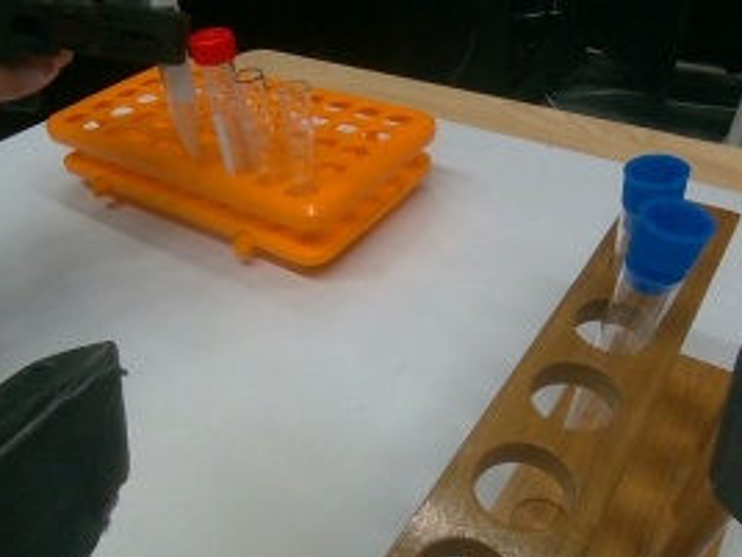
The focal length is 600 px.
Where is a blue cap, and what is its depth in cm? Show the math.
Pixel: (674, 228)
Opposite edges: (637, 289), (688, 203)
Apparent size = sqrt((688 - 637)^2 + (289 - 203)^2) = 100 px
Actual size ≈ 2.2 cm
Depth = focal length * actual size / apparent size = 600 * 2.2 / 100 = 13.2 cm
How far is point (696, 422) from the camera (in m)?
0.226
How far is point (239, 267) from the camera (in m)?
0.348
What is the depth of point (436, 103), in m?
0.528
